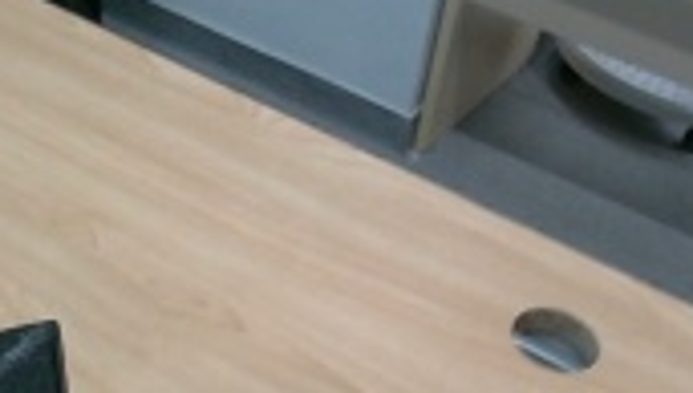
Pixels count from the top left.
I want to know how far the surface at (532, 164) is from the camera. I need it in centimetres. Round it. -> 181
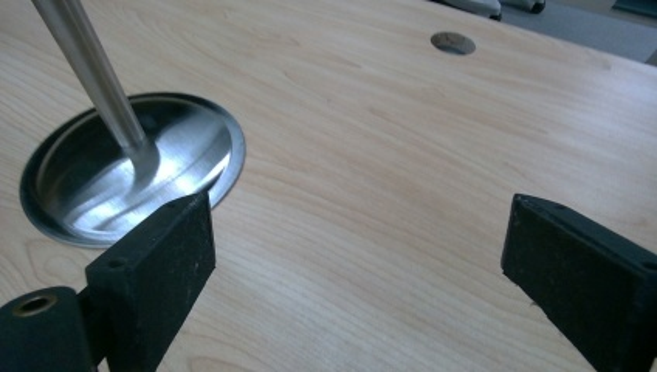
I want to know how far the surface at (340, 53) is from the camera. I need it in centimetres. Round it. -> 35
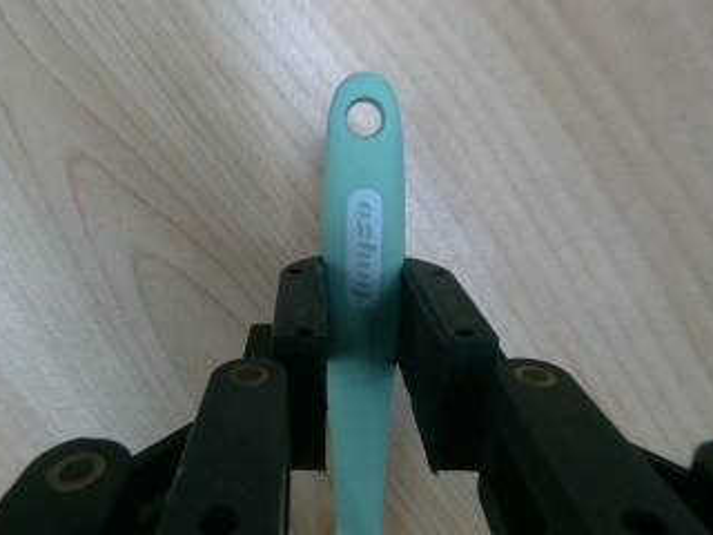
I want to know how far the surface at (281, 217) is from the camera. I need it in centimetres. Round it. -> 12
